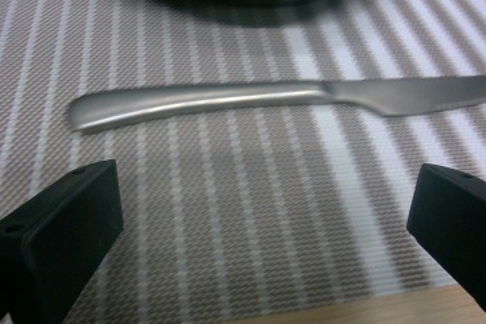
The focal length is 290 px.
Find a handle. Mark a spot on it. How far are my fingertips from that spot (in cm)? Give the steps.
Where the fingertips would meet: at (264, 178), depth ≈ 11.2 cm
Handle: at (103, 111), depth ≈ 12.4 cm
Forward = object depth − fingertip depth = 12.4 − 11.2 = 1.2 cm
Right of the fingertips ≈ -6.7 cm
Down from the fingertips ≈ -2.8 cm
Straight-line distance = √(forward² + right² + down²) = √(1.2² + (-6.7)² + (-2.8)²) = 7.4 cm
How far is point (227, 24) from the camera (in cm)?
15.9
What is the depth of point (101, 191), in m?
0.077
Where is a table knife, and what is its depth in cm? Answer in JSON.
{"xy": [396, 97], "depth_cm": 14.3}
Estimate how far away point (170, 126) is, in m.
0.124
